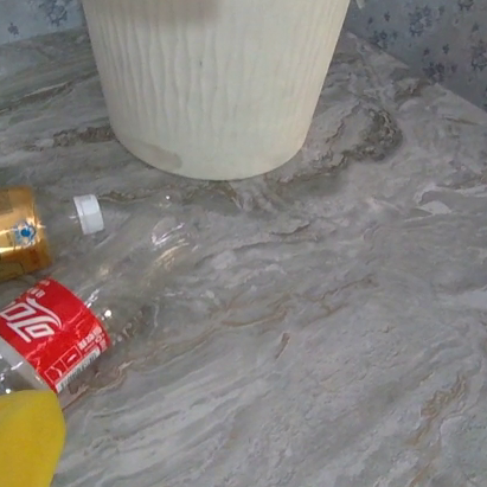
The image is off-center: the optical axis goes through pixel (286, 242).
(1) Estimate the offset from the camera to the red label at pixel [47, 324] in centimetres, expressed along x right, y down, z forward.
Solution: -14.1, 4.8, 27.4
